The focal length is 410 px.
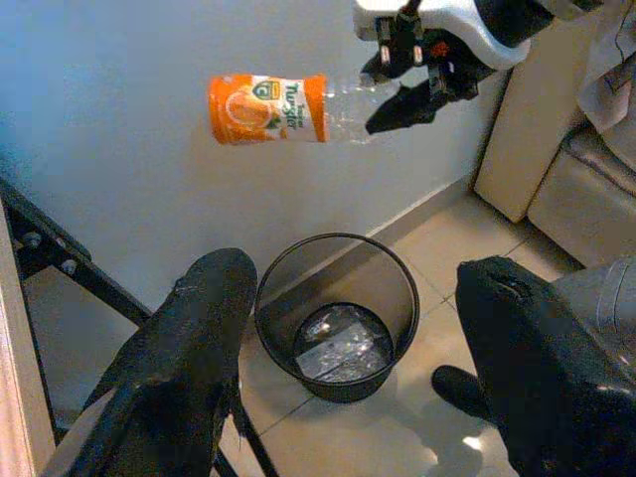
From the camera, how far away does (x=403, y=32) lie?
22.9cm

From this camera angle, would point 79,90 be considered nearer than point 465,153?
Yes

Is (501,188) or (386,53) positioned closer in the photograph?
(386,53)

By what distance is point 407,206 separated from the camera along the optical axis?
36.53 inches

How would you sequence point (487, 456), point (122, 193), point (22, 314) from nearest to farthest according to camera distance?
point (22, 314), point (122, 193), point (487, 456)

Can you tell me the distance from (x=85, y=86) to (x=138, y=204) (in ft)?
0.49

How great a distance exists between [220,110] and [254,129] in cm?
3.2

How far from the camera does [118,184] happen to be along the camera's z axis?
0.46 metres

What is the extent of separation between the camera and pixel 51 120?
0.37 m

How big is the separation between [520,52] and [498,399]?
23.4 cm

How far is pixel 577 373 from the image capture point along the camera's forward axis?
61 millimetres

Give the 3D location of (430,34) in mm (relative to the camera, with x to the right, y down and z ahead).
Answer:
(65, -123, 240)

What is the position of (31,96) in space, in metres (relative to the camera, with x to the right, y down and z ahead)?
(-0.248, -0.126, 0.352)

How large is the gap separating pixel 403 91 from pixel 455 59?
53mm

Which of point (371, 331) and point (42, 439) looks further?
point (371, 331)

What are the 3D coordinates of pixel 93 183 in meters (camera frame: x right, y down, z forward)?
(-0.241, -0.064, 0.437)

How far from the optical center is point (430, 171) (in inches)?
34.89

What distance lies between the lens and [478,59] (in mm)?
243

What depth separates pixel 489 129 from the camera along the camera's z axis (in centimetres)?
89.3

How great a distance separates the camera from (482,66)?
24.8 cm

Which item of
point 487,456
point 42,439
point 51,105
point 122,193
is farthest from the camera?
point 487,456

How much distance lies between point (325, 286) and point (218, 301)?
0.80 m

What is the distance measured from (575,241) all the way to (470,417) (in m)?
0.43
